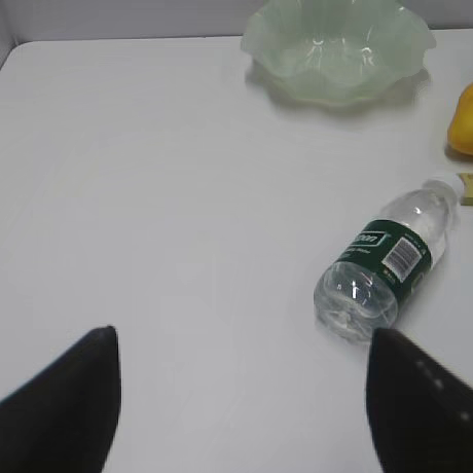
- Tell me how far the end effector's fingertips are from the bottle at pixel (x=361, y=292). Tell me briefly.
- 0.246 metres away.
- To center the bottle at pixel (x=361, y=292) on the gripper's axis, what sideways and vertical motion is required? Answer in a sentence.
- Move the gripper 0.086 metres to the right and 0.091 metres down.
